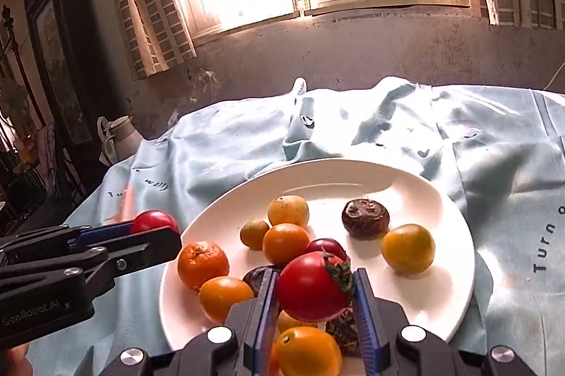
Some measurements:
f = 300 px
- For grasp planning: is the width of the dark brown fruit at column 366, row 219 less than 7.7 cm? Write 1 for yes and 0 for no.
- 1
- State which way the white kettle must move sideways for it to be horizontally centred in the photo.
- right
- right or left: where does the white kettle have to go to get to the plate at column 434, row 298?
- right
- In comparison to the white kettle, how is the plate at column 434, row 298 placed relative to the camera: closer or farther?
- closer
